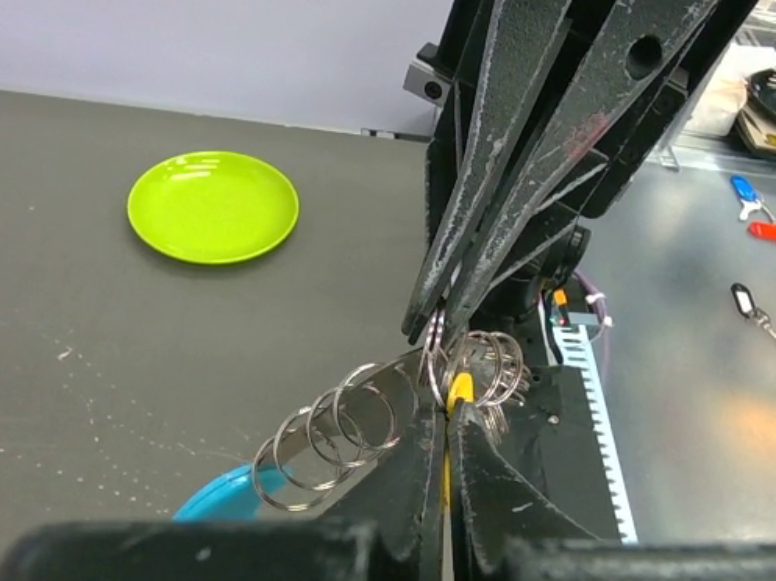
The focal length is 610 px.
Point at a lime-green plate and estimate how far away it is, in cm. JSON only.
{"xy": [205, 206], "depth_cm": 57.7}
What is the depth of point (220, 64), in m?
0.672
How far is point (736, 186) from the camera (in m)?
0.776
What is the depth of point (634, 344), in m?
0.583
